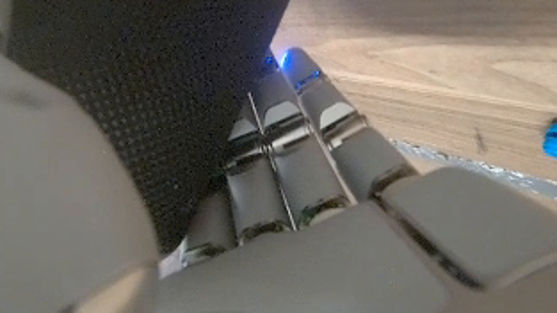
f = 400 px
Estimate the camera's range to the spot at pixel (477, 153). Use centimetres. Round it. Estimated at 23 cm.
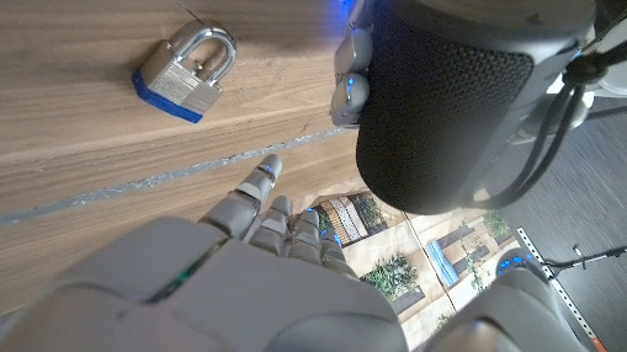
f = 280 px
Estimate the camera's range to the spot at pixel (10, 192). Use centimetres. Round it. Estimated at 24 cm.
